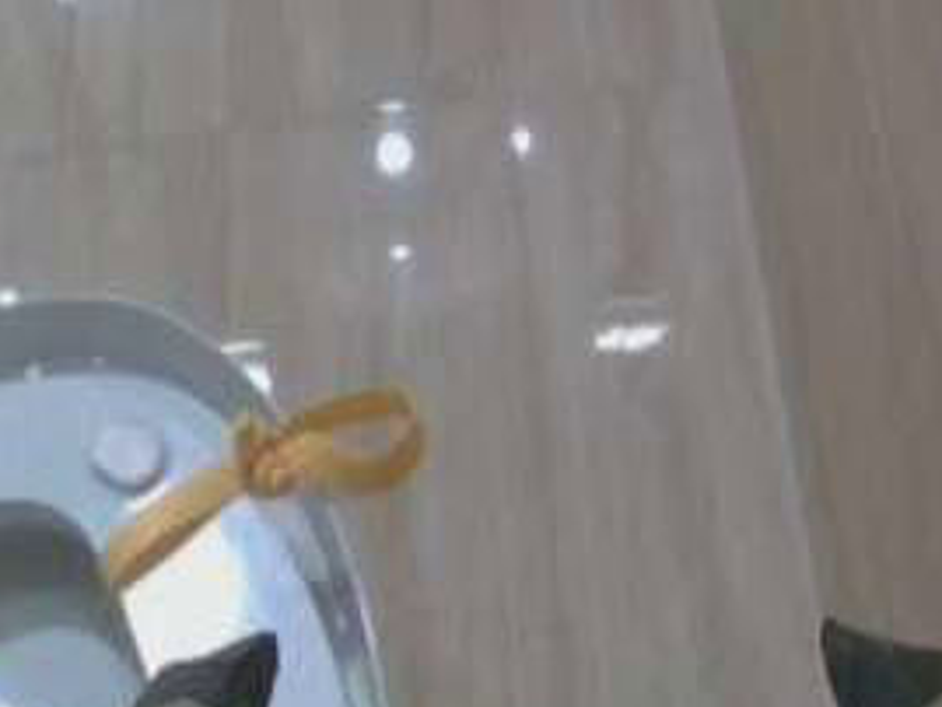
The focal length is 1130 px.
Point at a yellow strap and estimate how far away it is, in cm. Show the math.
Position in the image: (302, 456)
Opposite edges: (124, 526), (415, 415)
Apparent span = sqrt((415 - 124)^2 + (526 - 415)^2) = 311 px
Physical span: about 14.3 cm
Distance from the camera = focal length * physical span / apparent span = 1130 * 14.3 / 311 = 52.0 cm
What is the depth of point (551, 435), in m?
0.83
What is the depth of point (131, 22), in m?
0.92
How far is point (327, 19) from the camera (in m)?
0.93
